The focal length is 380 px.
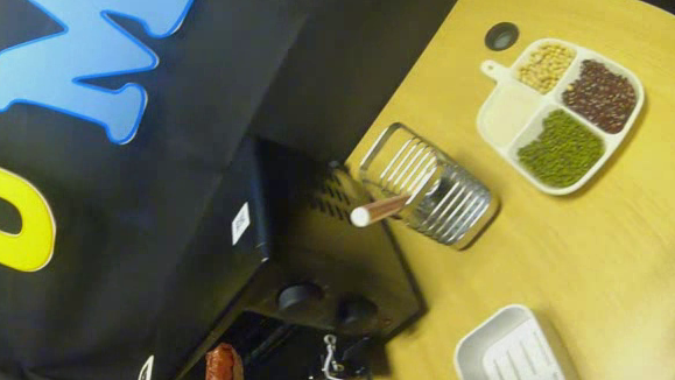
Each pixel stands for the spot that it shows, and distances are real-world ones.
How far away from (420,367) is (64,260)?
0.70 metres

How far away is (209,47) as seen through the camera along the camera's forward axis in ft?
1.61

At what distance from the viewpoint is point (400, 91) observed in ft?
1.90

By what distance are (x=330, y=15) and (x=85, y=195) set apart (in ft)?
1.75

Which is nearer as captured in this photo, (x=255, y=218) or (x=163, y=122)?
(x=255, y=218)

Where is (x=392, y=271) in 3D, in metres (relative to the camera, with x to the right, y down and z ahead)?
(0.054, 0.083, 0.343)

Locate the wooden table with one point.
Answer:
(633, 257)

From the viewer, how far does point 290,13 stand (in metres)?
0.49

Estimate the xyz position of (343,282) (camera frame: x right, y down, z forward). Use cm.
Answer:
(0.7, 8.5, 30.1)

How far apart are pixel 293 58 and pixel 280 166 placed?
22.9 cm

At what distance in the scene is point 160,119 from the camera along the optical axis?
20.89 inches

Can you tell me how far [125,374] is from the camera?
0.75m

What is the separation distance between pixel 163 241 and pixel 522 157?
1.985 feet

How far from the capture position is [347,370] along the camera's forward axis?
1.163 ft

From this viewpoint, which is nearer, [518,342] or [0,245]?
[518,342]

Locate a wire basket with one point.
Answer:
(435, 196)

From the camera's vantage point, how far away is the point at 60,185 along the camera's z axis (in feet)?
1.75

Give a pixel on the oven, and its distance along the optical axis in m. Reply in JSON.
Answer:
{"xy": [307, 257], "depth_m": 0.285}

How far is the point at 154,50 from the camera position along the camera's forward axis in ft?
1.56
